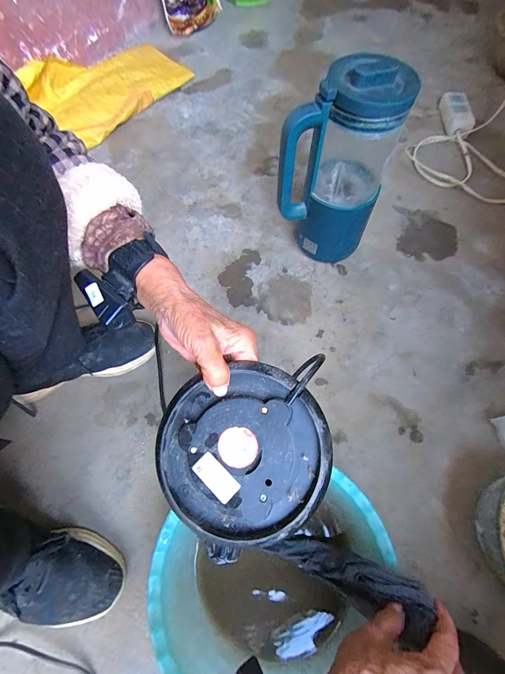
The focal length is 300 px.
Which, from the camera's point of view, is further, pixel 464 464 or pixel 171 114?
pixel 171 114

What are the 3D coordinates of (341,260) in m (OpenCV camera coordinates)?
(0.178, -0.151, 0.592)

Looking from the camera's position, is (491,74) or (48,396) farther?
(491,74)

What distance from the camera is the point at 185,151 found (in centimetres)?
76.7

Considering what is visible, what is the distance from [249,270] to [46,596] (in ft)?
1.839

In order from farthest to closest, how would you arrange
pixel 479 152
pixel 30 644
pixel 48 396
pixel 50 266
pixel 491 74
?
pixel 491 74 → pixel 479 152 → pixel 48 396 → pixel 30 644 → pixel 50 266

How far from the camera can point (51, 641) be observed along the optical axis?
369mm

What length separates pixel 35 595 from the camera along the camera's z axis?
1.128ft

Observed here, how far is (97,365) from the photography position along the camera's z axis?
1.555 ft

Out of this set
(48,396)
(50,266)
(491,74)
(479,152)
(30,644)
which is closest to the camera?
(50,266)

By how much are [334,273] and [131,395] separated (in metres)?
0.442

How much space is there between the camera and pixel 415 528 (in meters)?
0.403

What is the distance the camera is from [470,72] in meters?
0.859

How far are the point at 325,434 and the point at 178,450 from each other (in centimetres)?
13.1

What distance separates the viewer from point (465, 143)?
72.7 cm

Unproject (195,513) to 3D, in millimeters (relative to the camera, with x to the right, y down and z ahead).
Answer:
(-49, 153, 251)

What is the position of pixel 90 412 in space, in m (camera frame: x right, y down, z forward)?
(-0.271, 0.127, 0.491)

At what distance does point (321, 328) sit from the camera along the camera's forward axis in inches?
21.23

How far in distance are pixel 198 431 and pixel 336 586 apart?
270 millimetres

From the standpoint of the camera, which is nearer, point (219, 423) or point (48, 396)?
point (219, 423)

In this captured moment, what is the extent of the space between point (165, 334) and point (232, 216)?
0.456 meters

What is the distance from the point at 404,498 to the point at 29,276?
51.4cm

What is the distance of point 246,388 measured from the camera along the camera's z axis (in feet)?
0.889
